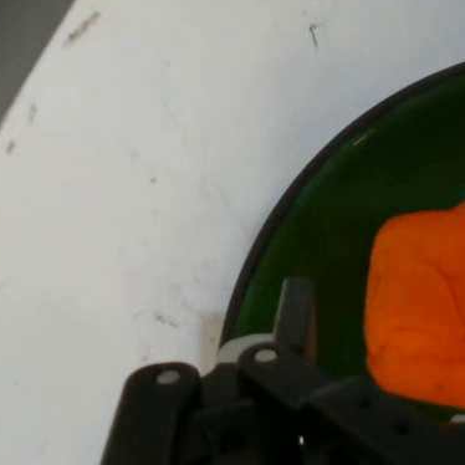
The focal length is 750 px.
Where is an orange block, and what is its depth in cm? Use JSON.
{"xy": [456, 315], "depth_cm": 20.1}
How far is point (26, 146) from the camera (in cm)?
30.3
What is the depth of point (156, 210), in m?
0.287
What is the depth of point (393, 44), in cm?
28.3
